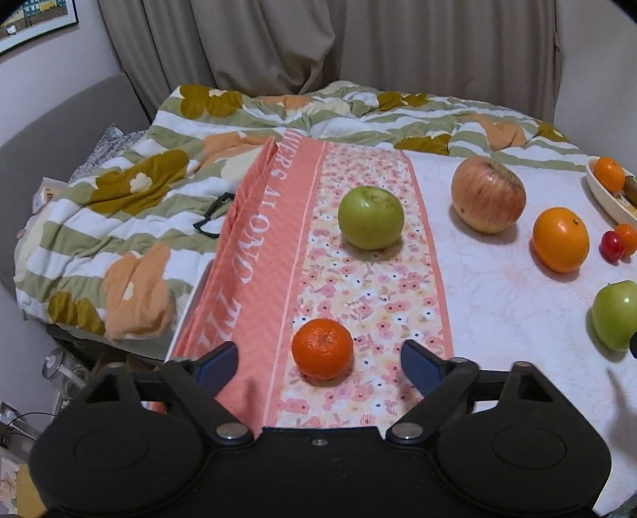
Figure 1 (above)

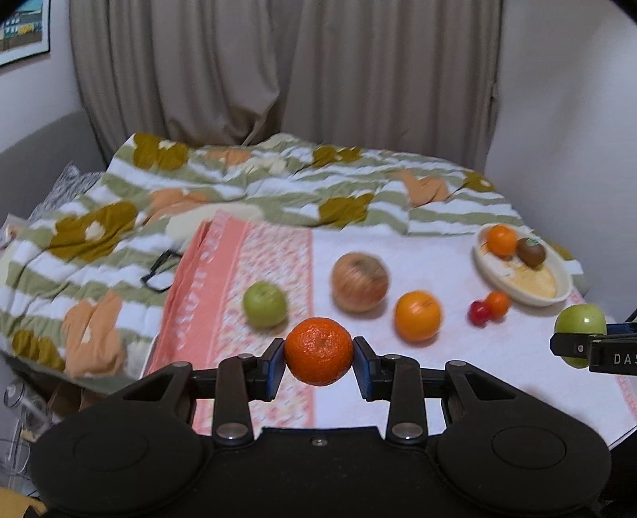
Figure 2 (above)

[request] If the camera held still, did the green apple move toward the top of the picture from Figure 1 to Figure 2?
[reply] No.
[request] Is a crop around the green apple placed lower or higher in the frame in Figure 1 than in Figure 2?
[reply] Higher.
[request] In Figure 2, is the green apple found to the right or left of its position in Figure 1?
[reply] Left.
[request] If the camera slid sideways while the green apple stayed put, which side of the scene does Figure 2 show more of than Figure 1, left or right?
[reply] Right.
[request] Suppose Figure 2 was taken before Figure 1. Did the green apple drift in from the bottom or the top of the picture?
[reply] The bottom.
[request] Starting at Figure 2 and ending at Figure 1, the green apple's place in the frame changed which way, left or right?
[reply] Right.
